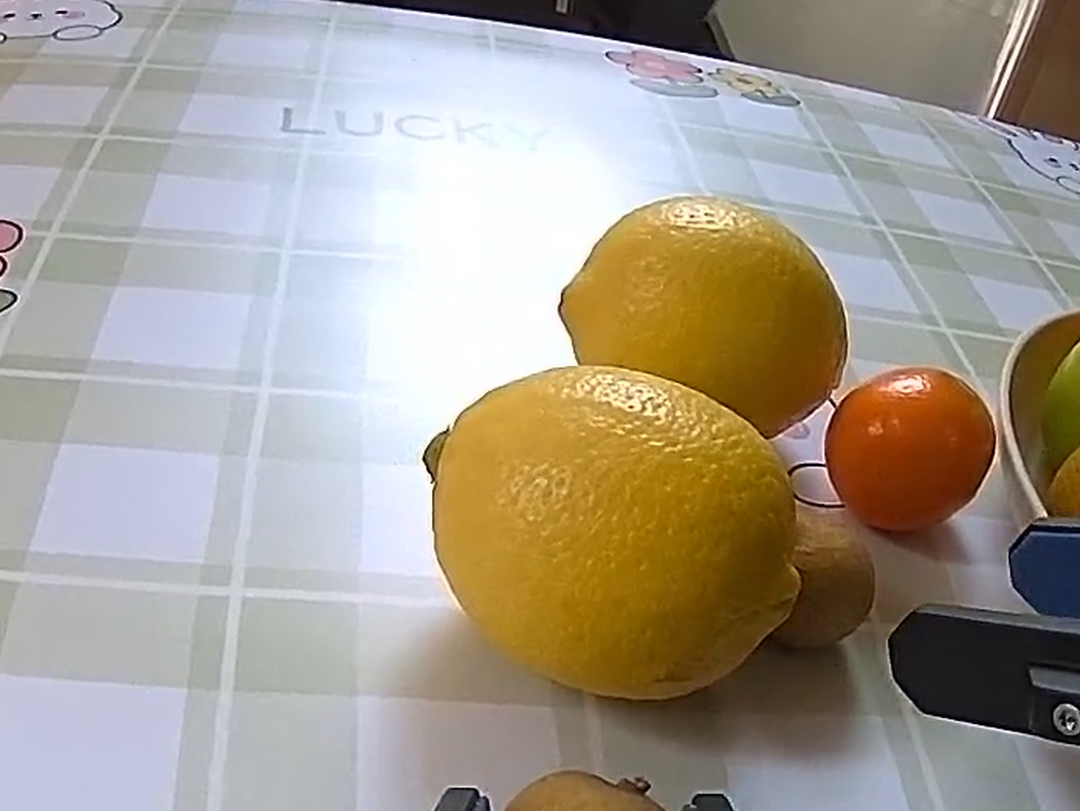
Say the depth of the yellow-green fruit near (605, 509). (in cm) Reply in plain English.

Relative to the camera, the yellow-green fruit near (605, 509) sits at a depth of 18.0 centimetres.

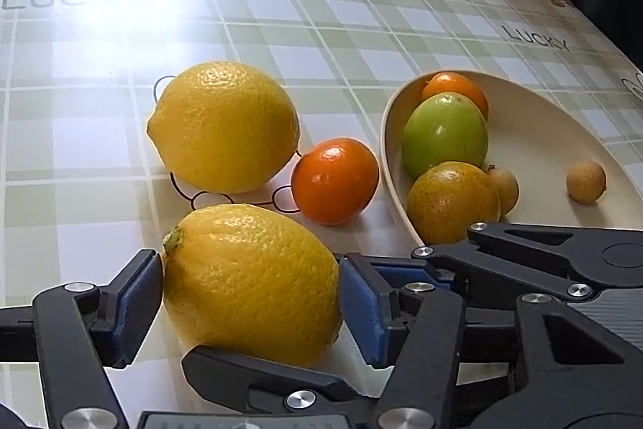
Say the depth of the orange near (336, 178). (in cm) Reply in plain English.

Relative to the camera, the orange near (336, 178) sits at a depth of 22.4 centimetres.

